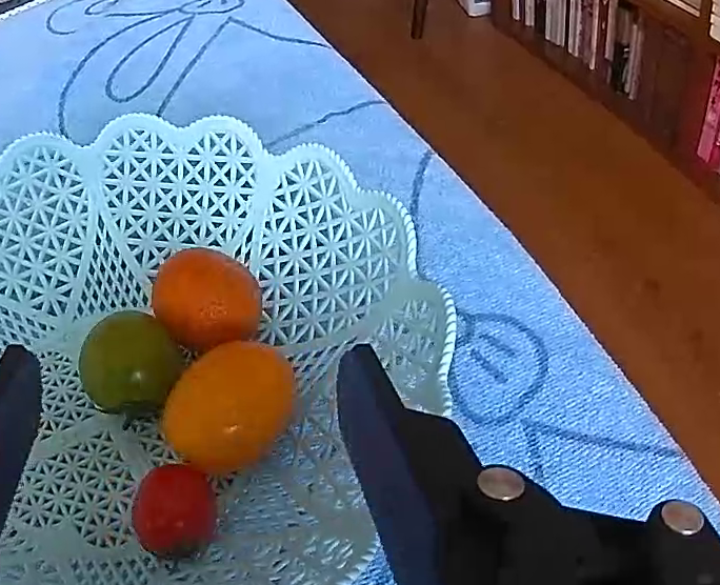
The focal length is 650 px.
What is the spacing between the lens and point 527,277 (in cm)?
25.8

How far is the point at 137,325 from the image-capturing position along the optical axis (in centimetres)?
20.4

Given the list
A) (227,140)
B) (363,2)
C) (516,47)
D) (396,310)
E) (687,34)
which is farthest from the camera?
(363,2)

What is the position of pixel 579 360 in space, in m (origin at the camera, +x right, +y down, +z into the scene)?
(0.083, 0.027, 0.232)

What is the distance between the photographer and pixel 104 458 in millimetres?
203

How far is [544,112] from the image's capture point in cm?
155.7

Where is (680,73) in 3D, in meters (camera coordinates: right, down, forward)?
(0.768, -0.452, 1.305)

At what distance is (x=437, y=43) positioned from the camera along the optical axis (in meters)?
1.827

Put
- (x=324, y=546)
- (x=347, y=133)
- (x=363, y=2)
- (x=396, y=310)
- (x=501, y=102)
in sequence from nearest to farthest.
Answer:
(x=324, y=546) < (x=396, y=310) < (x=347, y=133) < (x=501, y=102) < (x=363, y=2)

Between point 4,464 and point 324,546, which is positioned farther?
point 324,546

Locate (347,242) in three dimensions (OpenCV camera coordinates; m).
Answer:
(-0.004, -0.017, 0.222)

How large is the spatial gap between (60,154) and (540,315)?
205 mm

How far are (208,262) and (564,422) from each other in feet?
0.450

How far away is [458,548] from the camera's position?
0.261ft

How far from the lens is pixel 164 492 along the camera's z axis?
175mm

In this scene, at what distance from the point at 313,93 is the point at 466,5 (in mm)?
1783

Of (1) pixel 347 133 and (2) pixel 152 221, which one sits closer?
(2) pixel 152 221

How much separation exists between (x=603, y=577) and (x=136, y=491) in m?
0.161

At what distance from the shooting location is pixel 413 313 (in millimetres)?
192

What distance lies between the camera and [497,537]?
81 millimetres

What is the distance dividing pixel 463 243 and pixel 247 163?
0.315ft

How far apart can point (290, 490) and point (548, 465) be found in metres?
0.085

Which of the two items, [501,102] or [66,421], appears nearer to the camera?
[66,421]
